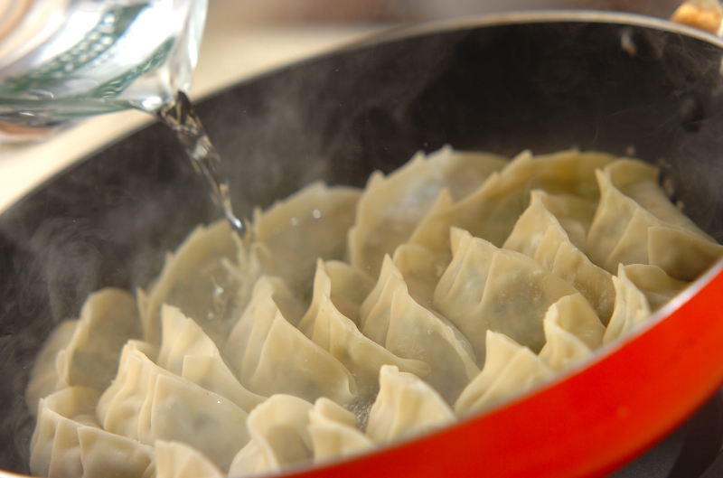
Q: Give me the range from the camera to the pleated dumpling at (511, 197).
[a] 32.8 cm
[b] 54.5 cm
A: [a] 32.8 cm
